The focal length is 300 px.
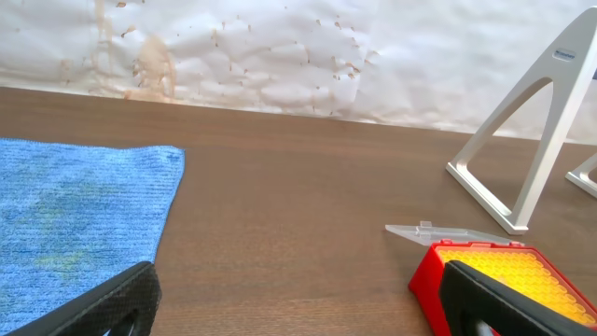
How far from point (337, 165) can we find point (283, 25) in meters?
0.271

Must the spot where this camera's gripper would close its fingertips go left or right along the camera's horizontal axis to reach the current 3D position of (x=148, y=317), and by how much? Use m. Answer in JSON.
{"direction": "left", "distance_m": 0.046}

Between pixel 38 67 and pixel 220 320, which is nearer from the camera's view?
pixel 220 320

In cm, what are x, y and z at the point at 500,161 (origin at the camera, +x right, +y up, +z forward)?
(43.0, 1.7, 61.9)

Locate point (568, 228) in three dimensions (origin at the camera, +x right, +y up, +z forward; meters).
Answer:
(0.420, -0.089, 0.456)

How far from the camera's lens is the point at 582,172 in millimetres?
586

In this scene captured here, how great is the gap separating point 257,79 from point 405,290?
0.444 m

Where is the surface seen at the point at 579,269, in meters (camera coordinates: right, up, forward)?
(0.366, -0.127, 0.382)

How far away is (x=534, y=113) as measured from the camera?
736mm

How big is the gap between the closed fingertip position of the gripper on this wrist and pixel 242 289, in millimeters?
199

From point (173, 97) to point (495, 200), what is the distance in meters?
0.579

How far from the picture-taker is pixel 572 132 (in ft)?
2.621

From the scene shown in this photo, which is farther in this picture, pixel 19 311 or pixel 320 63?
pixel 320 63

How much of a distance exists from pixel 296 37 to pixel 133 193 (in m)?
0.388

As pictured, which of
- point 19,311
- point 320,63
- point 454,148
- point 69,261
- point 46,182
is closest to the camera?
point 19,311

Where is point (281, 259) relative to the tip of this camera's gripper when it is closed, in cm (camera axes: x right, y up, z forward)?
(-1.2, -5.8, 21.6)

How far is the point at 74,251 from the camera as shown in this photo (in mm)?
274

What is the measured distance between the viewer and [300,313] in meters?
0.267

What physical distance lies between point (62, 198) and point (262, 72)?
384 mm

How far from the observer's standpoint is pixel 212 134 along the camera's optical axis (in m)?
0.502

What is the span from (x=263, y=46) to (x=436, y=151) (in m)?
0.393

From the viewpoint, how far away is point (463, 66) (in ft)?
2.103

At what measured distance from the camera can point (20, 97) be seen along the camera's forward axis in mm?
495

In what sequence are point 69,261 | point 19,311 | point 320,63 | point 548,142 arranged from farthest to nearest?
point 320,63
point 548,142
point 69,261
point 19,311

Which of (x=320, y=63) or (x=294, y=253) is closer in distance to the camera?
(x=294, y=253)

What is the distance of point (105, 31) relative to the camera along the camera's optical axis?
1.633 feet

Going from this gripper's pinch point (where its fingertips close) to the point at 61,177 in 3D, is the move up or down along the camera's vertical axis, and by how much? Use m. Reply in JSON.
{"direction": "up", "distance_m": 0.026}
